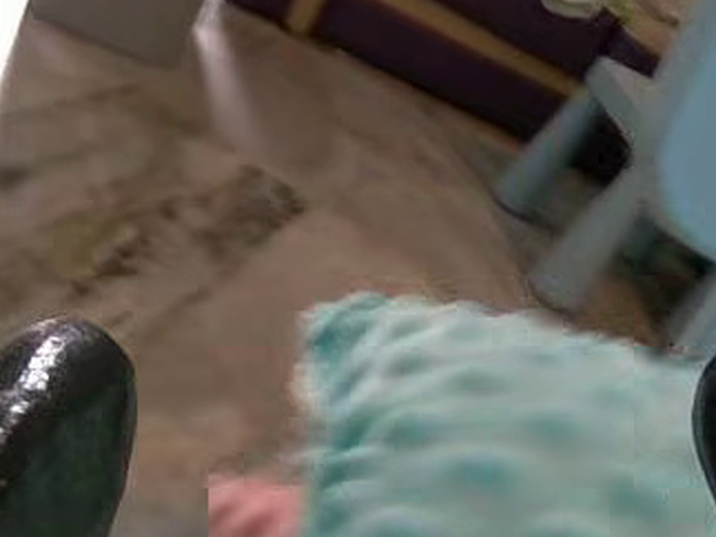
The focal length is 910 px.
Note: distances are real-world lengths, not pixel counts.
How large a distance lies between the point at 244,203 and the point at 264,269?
132 millimetres

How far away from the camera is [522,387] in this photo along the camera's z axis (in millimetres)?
191

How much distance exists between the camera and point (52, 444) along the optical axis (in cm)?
7.6

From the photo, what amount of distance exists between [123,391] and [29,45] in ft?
3.919

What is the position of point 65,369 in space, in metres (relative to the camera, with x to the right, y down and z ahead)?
(-0.028, 0.010, 0.086)

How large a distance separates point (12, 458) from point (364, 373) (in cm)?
15.0

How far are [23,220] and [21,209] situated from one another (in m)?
0.016

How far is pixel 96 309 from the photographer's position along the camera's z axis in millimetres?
850

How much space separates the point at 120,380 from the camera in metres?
0.094

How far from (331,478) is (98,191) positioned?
2.826 feet

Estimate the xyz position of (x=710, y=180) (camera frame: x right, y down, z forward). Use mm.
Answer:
(108, -27, 275)

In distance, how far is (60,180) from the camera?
97.5cm

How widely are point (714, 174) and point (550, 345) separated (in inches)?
3.95

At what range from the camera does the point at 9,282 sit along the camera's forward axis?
2.717ft

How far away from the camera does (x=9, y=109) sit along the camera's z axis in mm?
1038

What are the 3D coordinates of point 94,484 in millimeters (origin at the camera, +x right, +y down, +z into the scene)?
(-26, 21, 88)

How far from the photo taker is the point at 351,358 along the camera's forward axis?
0.227m

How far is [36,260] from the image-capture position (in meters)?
0.863
